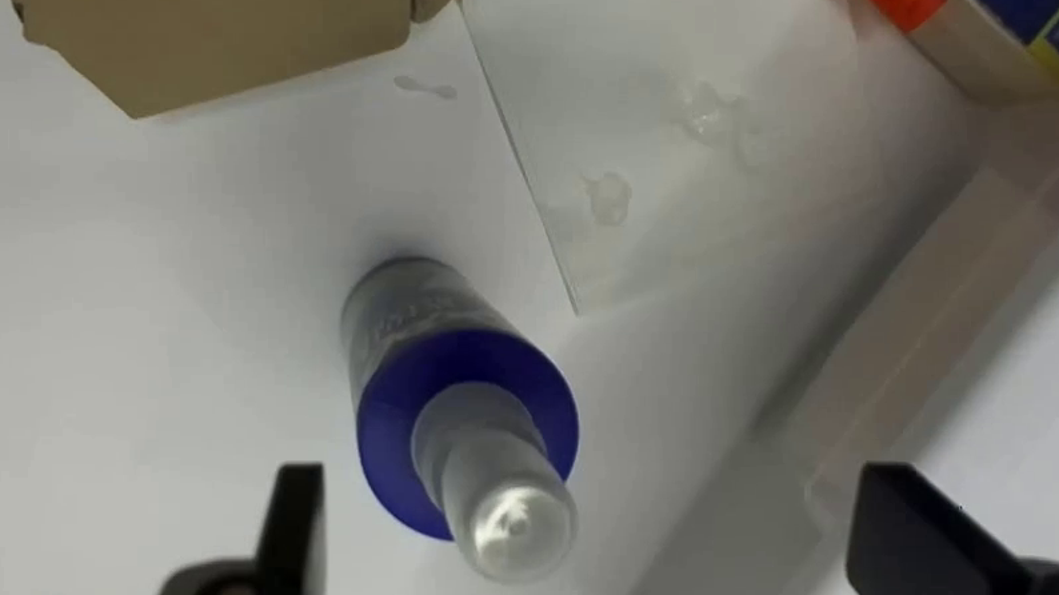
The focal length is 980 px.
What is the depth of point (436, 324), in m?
0.23
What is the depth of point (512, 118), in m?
0.34
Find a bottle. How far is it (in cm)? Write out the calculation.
Position in the image: (462, 394)
Edge pixels: (383, 503), (532, 345)
Apparent size = √((532 − 383)² + (503 − 345)²) = 217 px
Actual size ≈ 4.9 cm
Distance = focal length × actual size / apparent size = 980 × 4.9 / 217 = 22.1 cm
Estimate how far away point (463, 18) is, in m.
0.33
